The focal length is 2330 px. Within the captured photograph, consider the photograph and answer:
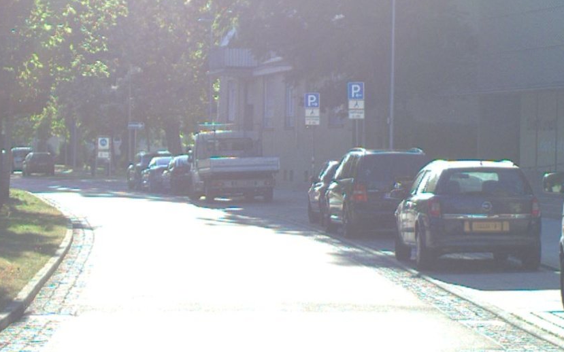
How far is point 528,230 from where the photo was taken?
31.4 metres

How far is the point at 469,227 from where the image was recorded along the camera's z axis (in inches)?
1243

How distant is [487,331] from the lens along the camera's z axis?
2095 cm

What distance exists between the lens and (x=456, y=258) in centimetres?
3354

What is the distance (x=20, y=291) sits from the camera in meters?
24.0

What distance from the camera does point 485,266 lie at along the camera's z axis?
3172 centimetres

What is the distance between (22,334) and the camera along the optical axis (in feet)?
64.9

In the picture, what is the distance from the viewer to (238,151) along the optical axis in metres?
69.8
